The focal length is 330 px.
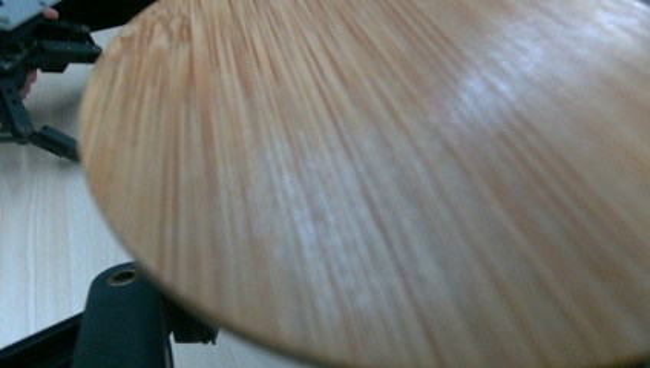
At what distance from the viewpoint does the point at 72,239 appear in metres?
0.253

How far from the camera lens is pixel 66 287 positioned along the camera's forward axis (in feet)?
0.760

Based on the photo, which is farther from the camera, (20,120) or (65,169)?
(65,169)

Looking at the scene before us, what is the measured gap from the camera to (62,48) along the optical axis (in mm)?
300

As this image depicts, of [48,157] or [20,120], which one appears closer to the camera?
[20,120]

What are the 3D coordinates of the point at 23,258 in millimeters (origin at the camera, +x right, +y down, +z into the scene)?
(-222, 55, 244)

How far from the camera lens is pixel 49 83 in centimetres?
36.4

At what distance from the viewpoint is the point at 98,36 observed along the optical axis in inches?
16.77

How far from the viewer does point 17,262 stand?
242mm

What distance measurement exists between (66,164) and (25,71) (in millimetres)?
85

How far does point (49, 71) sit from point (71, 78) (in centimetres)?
5.3

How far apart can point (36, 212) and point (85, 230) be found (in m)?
0.049

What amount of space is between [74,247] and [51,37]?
0.199m

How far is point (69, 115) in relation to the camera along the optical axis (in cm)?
33.4

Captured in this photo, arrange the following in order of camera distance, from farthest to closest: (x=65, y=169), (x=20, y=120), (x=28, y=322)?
(x=65, y=169) → (x=20, y=120) → (x=28, y=322)

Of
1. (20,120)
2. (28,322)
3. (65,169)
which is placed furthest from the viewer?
(65,169)

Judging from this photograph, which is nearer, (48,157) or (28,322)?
(28,322)

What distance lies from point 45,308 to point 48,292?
12 millimetres

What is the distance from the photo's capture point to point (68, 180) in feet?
0.939

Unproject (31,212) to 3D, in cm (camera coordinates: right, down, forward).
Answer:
(-23.7, 2.3, 26.7)

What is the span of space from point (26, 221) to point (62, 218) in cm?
2.7

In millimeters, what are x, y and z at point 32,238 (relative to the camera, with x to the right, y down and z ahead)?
(-223, 42, 253)

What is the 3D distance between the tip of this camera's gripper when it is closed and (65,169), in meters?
0.301

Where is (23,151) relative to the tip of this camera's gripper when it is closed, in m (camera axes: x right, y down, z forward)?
(-0.286, -0.037, 0.193)

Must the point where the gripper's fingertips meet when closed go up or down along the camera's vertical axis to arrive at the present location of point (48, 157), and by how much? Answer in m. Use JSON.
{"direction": "up", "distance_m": 0.031}

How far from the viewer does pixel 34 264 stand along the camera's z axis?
24.1 cm
